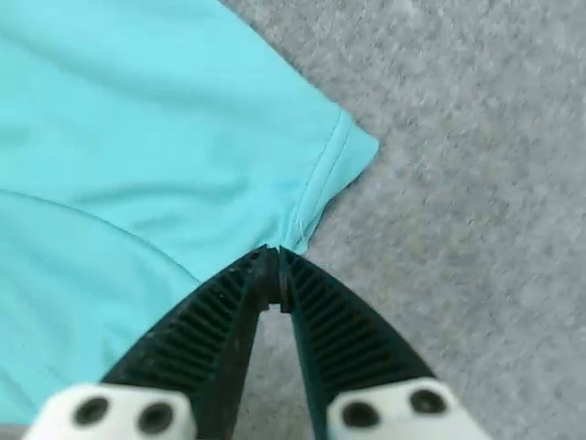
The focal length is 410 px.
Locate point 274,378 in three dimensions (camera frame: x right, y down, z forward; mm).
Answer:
(-8, 92, 233)

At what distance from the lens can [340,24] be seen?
204 millimetres

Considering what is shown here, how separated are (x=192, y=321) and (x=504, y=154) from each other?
0.702ft

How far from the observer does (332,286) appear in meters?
0.111

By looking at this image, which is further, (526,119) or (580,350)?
(580,350)

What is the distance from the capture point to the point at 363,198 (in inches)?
8.87

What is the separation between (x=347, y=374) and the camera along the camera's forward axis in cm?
8.5

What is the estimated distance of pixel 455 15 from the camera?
8.54 inches

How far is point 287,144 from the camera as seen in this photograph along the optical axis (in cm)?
20.5

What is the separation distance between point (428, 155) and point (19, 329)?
223mm

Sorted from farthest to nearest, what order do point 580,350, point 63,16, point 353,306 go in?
point 580,350
point 63,16
point 353,306

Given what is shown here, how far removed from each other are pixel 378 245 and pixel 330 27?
11.6 centimetres

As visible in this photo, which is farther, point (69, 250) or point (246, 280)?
point (69, 250)

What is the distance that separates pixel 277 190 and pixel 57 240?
105mm

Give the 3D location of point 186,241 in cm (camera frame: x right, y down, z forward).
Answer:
(-5.0, 1.3, 20.3)

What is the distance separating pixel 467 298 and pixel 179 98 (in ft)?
0.665

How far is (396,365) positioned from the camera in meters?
0.085

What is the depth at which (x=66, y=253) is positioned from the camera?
7.59 inches

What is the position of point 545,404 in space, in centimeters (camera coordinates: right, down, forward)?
(18.1, 13.4, 29.2)

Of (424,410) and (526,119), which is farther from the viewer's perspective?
(526,119)

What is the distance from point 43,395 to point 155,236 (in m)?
0.094

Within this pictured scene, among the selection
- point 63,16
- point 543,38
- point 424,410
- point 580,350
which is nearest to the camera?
point 424,410

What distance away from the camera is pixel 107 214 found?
0.194 meters
